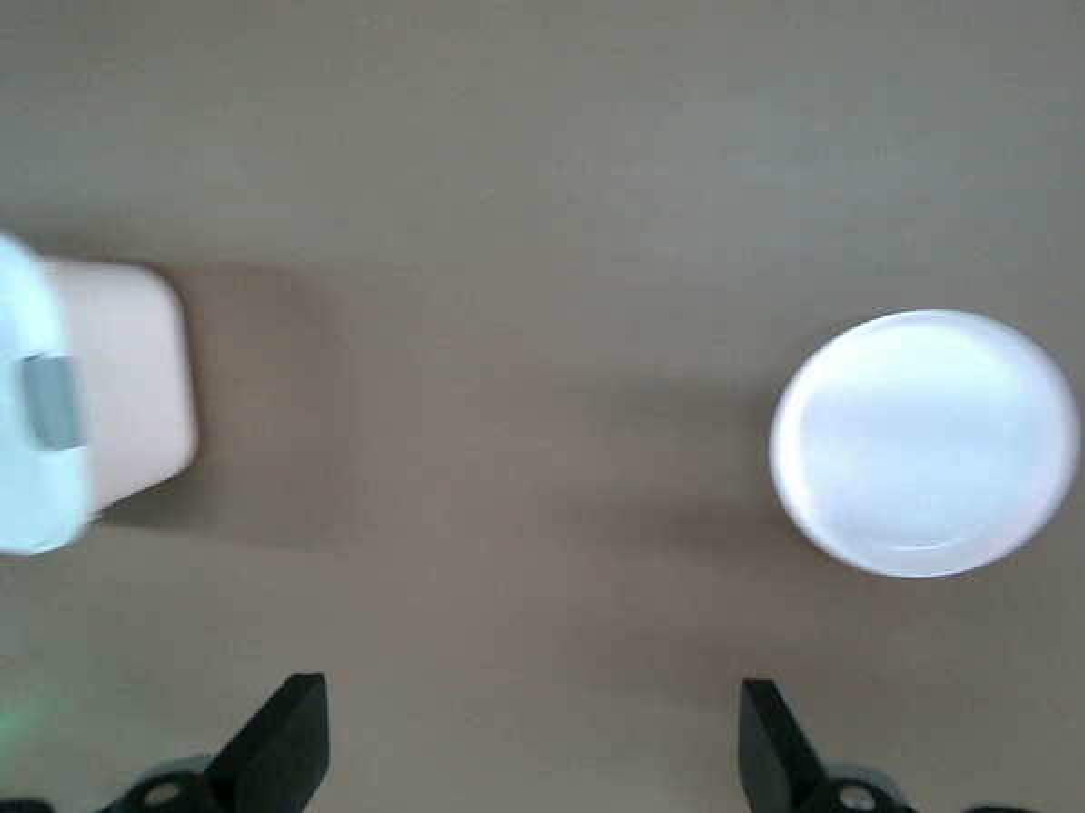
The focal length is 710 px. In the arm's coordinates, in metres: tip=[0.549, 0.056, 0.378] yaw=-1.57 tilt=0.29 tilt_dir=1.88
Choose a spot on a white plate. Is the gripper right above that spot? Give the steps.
White plate: at (927, 428)
Spot straight below the gripper: (705, 418)
Gap right in the image ≈ 0.153 m
Gap up in the image ≈ -0.002 m
Image right, in the arm's axes = (cos(yaw), sin(yaw)) = (cos(-1.57), sin(-1.57)) = (0.001, -1.000)
Image up, in the arm's axes = (-sin(yaw), cos(yaw)) = (1.000, 0.001)
Move = gap right * image right + gap up * image up = 0.153 * (0.001, -1.000) + (-0.002) * (1.000, 0.001) = (-0.002, -0.153) m
Goal = tip + move = (0.549, 0.056) + (-0.002, -0.153) = (0.547, -0.097) m
Length of the move = sqrt((-0.002)^2 + (-0.153)^2) = 0.153 m
Lined up (within 0.02 m)? 0.153 >= 0.02, so no
